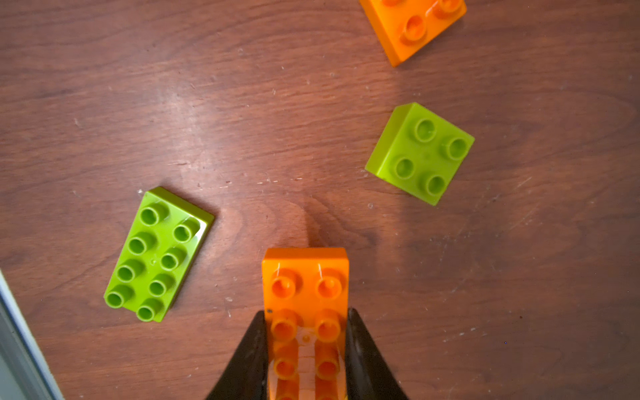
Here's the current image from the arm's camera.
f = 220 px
Question: At what distance from the camera does the orange lego brick seen at [305, 276] appear?
Answer: About 82 millimeters.

Question: Which is closer to where the photo was taken from, the surface at [170, 52] or the surface at [368, 267]?
Answer: The surface at [170, 52] is the nearer one.

Question: whether the surface at [390, 128] is farther from the viewer than the surface at [91, 345]
Answer: Nope.

Question: Please estimate how far the orange lego brick seen at [305, 276] lies from the surface at [444, 162].
Answer: Roughly 77 millimeters.

Question: Let me know the depth of the surface at [83, 44].
Answer: Approximately 99 millimeters.

Question: What depth does the camera see the surface at [194, 133] at?
Answer: About 110 millimeters from the camera.

Question: What is the distance between the camera and the surface at [444, 162]?
Answer: It's 100 millimeters away.

